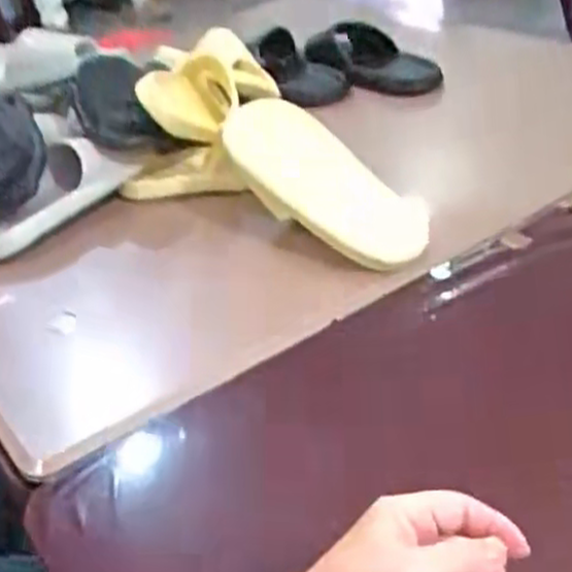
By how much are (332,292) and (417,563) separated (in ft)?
1.278

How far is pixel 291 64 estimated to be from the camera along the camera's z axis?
1.212m

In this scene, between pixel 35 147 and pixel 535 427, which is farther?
pixel 35 147

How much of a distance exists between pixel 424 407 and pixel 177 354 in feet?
0.796

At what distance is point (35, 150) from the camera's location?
35.17 inches

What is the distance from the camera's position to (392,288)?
771mm

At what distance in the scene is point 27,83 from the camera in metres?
1.115

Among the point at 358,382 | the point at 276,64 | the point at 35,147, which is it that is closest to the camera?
the point at 358,382

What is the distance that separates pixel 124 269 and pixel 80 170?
167 mm

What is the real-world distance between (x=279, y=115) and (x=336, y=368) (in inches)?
12.25

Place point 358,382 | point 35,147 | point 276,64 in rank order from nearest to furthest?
1. point 358,382
2. point 35,147
3. point 276,64

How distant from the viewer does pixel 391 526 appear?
416mm

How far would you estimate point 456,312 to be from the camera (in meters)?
0.735

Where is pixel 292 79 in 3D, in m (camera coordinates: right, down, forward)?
(0.009, -0.313, 1.251)

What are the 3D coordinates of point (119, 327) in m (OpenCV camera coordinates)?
(-0.168, 0.041, 0.810)

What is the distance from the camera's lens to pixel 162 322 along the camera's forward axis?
80.1cm

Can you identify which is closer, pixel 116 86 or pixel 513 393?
pixel 513 393

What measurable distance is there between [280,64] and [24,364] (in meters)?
0.609

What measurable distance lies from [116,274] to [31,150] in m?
0.192

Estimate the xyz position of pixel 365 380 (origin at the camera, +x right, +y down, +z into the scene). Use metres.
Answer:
(0.074, 0.088, 0.759)

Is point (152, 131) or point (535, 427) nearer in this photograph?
point (535, 427)

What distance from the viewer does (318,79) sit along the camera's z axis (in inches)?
47.80

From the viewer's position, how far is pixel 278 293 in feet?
2.594
